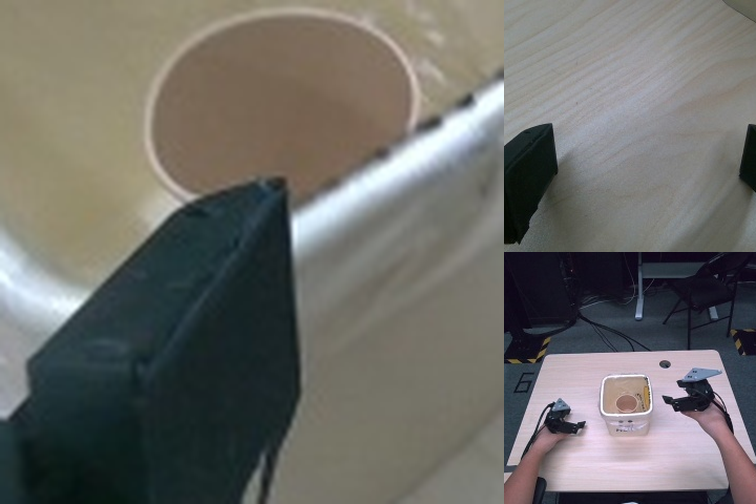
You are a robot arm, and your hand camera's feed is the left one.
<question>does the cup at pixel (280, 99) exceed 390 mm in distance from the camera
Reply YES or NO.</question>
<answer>NO</answer>
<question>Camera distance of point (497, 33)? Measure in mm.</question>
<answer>Depth: 268 mm.</answer>
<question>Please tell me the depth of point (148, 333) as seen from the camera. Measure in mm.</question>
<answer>74 mm from the camera.</answer>
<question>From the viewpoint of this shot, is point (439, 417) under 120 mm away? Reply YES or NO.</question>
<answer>NO</answer>
